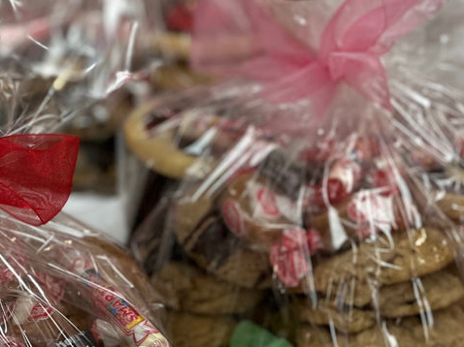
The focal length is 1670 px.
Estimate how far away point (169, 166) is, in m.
0.84
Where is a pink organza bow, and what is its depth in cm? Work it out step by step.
Position in the image: (337, 47)
Edge pixels: (191, 52), (442, 5)
Span in pixels = sqrt((442 - 191)**2 + (52 - 5)**2) = 255 px
Actual span ~ 12.6 cm
Depth = focal length * actual span / span in pixels = 1670 * 12.6 / 255 = 82.5 cm
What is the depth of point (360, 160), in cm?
80.5
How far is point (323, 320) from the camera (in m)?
0.78
